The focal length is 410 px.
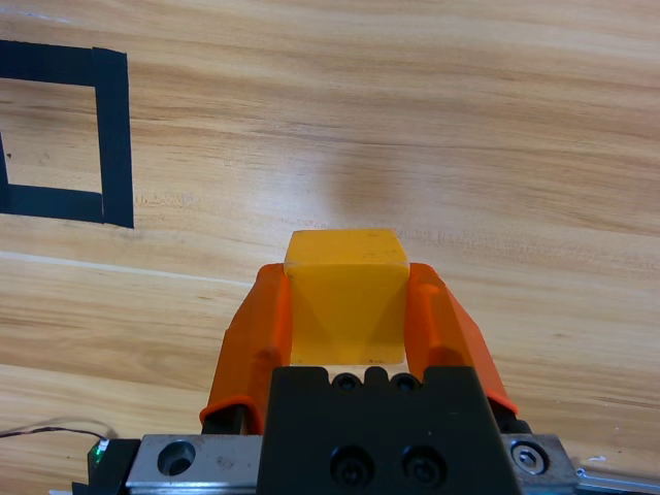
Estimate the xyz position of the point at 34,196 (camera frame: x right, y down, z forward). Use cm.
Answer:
(-18.8, -3.8, 25.5)

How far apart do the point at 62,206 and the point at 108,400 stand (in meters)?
0.149

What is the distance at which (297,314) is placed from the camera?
13.9cm

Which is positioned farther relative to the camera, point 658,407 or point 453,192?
point 658,407

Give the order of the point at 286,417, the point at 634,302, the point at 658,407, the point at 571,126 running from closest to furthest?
the point at 286,417
the point at 571,126
the point at 634,302
the point at 658,407

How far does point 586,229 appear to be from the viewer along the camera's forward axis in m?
0.239

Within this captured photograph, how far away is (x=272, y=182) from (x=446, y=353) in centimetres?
16.9

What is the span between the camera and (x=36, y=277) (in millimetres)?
274

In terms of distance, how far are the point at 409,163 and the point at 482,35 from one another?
0.074 m

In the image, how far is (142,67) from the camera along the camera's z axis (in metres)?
0.226

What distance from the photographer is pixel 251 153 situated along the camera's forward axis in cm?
23.7

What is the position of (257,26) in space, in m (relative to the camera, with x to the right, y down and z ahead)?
(-0.039, -0.123, 0.215)

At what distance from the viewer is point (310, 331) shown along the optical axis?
0.467ft

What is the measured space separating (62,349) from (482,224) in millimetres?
303

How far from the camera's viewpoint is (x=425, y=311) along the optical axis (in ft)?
0.375

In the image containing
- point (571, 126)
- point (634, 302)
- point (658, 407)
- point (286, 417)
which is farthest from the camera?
point (658, 407)

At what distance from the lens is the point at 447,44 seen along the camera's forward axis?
0.695ft

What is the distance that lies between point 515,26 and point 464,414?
21.2cm

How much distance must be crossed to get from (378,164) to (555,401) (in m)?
0.205

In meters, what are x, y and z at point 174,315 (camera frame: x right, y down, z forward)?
(-0.106, 0.040, 0.276)

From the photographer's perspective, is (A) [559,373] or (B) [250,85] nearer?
(B) [250,85]

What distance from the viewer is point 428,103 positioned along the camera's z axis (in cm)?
22.2
